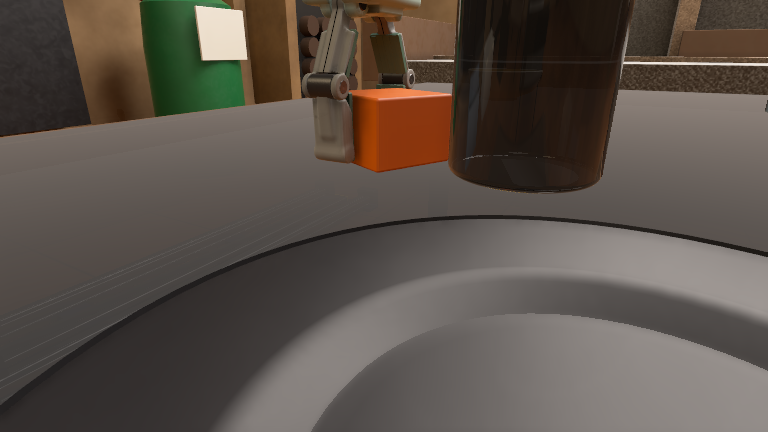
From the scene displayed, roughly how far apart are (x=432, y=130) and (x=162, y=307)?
0.695ft

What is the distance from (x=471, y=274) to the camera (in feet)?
0.400

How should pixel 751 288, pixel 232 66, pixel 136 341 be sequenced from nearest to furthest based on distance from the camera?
pixel 136 341 < pixel 751 288 < pixel 232 66

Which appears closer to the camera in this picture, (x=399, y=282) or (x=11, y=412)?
(x=11, y=412)

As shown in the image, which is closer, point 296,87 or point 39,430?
point 39,430

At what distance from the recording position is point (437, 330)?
0.108m

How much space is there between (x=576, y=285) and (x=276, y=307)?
0.081m

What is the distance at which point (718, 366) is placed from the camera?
0.097 metres

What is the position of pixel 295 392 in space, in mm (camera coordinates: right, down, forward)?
(-17, 34, 84)

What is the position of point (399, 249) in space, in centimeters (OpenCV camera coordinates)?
(0.5, 1.0, 13.4)

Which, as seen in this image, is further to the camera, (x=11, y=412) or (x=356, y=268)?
(x=356, y=268)

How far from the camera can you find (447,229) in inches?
5.86

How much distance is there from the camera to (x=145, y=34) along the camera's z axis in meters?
1.767

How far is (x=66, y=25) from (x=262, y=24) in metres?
0.936

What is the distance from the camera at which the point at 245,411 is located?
0.076 metres

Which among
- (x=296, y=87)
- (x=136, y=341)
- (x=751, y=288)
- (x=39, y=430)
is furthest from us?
(x=296, y=87)

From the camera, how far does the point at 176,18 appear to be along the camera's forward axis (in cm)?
170.8

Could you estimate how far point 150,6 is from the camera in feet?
5.606

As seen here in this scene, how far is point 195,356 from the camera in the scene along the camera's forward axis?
0.286 ft

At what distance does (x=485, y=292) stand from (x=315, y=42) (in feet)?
8.344

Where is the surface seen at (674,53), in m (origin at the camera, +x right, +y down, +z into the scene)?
(1.231, -0.689, 1.829)

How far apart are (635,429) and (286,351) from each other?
69 mm

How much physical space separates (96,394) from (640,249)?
0.145 metres
